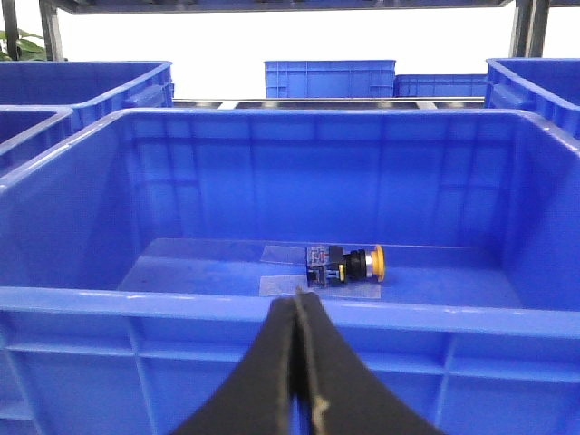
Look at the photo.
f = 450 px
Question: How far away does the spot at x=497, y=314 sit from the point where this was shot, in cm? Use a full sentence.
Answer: In this image, the depth of the spot at x=497, y=314 is roughly 18.2 cm.

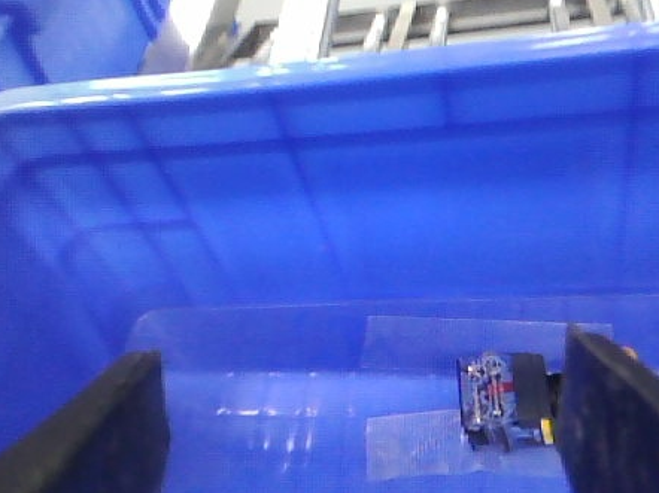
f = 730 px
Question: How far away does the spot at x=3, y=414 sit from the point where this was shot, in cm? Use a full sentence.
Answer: In this image, the depth of the spot at x=3, y=414 is roughly 33.6 cm.

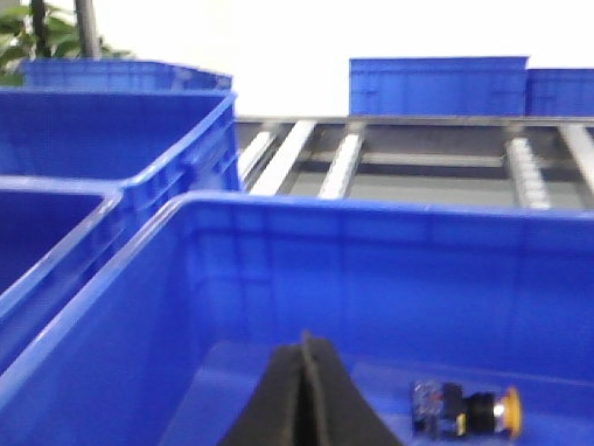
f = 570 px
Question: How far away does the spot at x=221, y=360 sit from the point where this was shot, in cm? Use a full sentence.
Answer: In this image, the depth of the spot at x=221, y=360 is roughly 54.0 cm.

